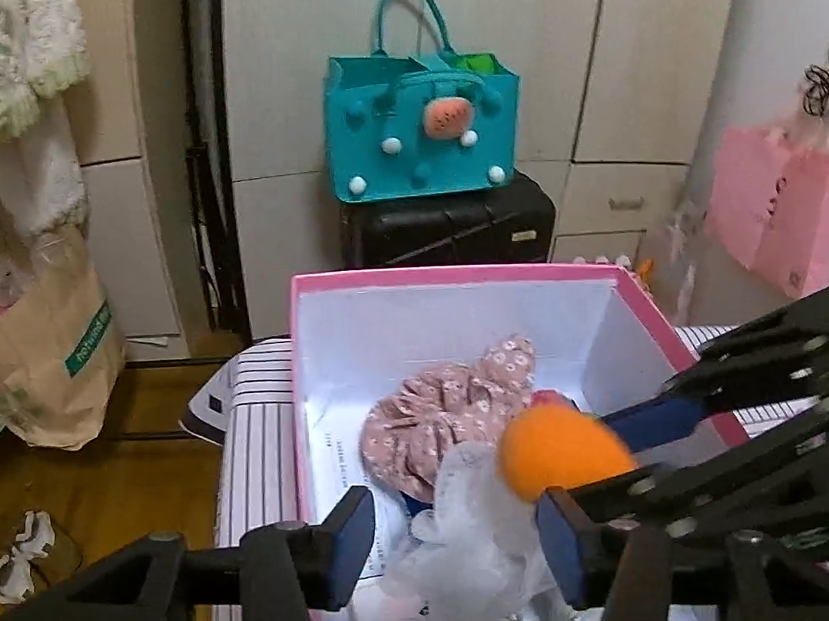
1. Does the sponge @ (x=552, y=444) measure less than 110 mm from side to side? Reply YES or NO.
YES
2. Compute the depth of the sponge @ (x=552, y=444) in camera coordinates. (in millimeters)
about 198 mm
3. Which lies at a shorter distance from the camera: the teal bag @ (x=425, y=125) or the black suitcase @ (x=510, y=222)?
the teal bag
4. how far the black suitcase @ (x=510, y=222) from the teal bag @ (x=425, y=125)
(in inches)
about 9.5 in
